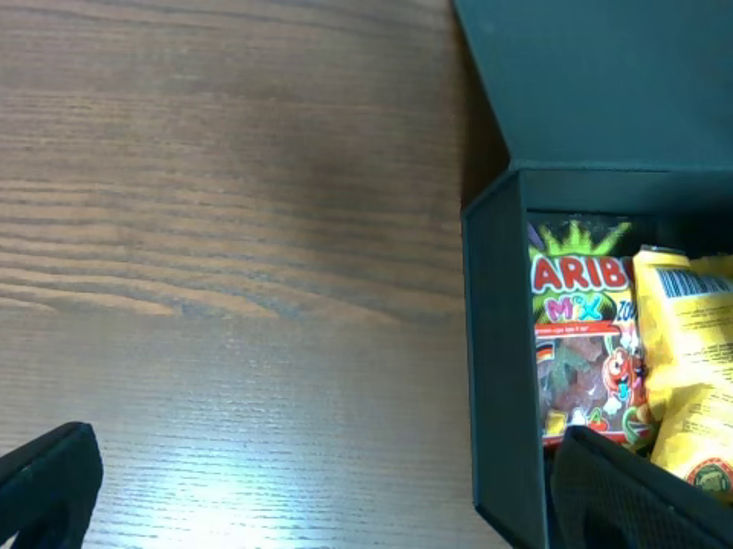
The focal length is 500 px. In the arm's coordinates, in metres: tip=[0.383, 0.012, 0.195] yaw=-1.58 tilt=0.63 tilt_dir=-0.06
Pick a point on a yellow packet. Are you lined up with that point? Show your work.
Yellow packet: at (715, 366)
Where the gripper would land if lowered straight down: (306, 390)
Error right in the picture ≈ 0.219 m
Error up in the picture ≈ 0.017 m
Picture right, in the arm's axes = (cos(yaw), sin(yaw)) = (cos(-1.58), sin(-1.58)) = (-0.009, -1.000)
Picture up, in the arm's axes = (-sin(yaw), cos(yaw)) = (1.000, -0.009)
Move = error right * picture right + error up * picture up = 0.219 * (-0.009, -1.000) + 0.017 * (1.000, -0.009) = (0.015, -0.219) m
New position = tip + move = (0.383, 0.012) + (0.015, -0.219) = (0.398, -0.207) m
Distance to move = sqrt(0.015^2 + (-0.219)^2) = 0.220 m
Lined up (within 0.02 m)? 0.220 >= 0.02, so no
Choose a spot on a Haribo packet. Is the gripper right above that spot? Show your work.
Haribo packet: at (581, 336)
Where the gripper would land if lowered straight down: (306, 390)
Error right in the picture ≈ 0.158 m
Error up in the picture ≈ 0.033 m
Picture right, in the arm's axes = (cos(yaw), sin(yaw)) = (cos(-1.58), sin(-1.58)) = (-0.009, -1.000)
Picture up, in the arm's axes = (-sin(yaw), cos(yaw)) = (1.000, -0.009)
Move = error right * picture right + error up * picture up = 0.158 * (-0.009, -1.000) + 0.033 * (1.000, -0.009) = (0.032, -0.158) m
New position = tip + move = (0.383, 0.012) + (0.032, -0.158) = (0.415, -0.146) m
Distance to move = sqrt(0.032^2 + (-0.158)^2) = 0.161 m
Lined up (within 0.02 m)? 0.161 >= 0.02, so no
